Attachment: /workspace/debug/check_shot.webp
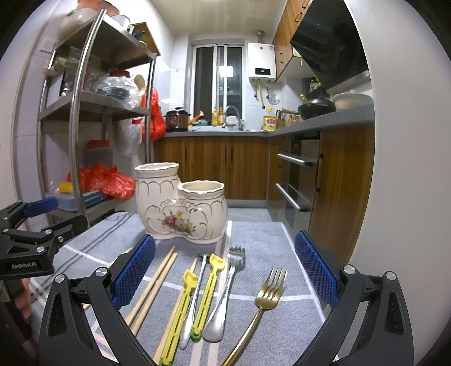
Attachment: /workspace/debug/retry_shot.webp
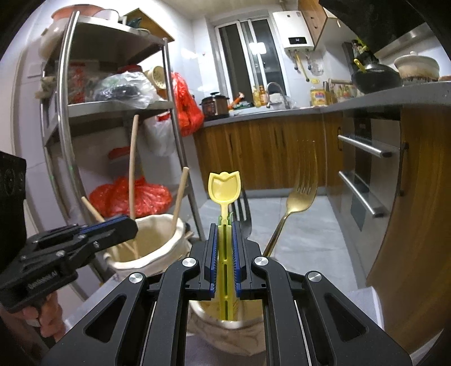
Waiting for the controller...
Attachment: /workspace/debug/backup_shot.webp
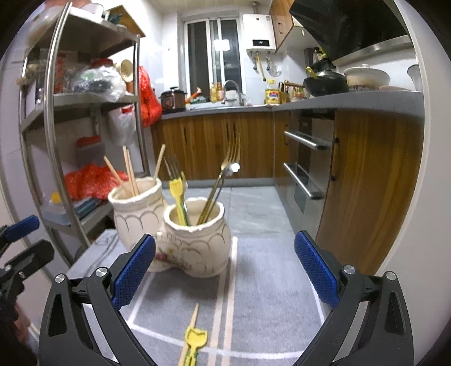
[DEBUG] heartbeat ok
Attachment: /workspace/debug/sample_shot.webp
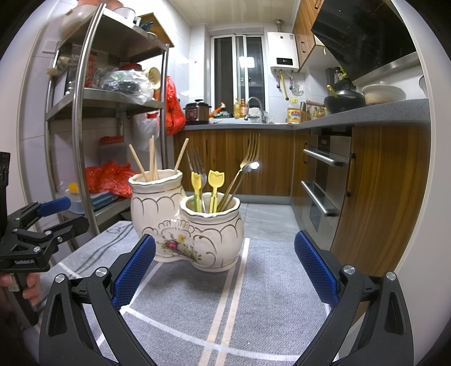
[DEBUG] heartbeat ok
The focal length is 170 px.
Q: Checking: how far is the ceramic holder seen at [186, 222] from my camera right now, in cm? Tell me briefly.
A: 21.6 centimeters.
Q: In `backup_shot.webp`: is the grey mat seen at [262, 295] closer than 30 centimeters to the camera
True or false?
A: true
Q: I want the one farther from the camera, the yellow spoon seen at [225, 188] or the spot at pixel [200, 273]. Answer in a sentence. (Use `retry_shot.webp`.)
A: The yellow spoon seen at [225, 188] is deeper.
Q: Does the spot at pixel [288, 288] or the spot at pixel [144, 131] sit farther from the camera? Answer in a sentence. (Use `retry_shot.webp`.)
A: I think the spot at pixel [144, 131].
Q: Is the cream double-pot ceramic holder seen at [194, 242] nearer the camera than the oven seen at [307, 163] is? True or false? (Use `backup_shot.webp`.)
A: true
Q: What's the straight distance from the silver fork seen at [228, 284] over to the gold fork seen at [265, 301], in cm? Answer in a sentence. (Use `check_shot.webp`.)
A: My estimate is 5.2 centimeters.
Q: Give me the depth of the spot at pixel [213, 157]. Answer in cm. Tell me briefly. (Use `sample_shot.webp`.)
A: Roughly 169.1 centimeters.
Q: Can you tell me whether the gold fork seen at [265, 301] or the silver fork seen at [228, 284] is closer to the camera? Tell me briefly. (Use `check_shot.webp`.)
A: The gold fork, I think.
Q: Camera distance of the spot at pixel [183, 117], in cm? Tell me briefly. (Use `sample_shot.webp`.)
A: Around 151.1 centimeters.
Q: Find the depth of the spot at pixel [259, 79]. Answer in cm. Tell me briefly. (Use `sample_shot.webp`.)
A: Looks like 198.7 centimeters.
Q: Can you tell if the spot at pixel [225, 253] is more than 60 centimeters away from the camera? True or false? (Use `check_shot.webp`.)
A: false
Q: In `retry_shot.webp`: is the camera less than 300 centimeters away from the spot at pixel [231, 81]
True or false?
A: true
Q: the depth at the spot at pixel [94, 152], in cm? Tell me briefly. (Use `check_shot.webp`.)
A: Depth: 75.4 centimeters.
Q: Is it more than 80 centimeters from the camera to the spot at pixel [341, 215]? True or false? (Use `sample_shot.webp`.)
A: false
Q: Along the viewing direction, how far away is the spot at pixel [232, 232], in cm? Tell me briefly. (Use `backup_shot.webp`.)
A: Close to 113.3 centimeters.
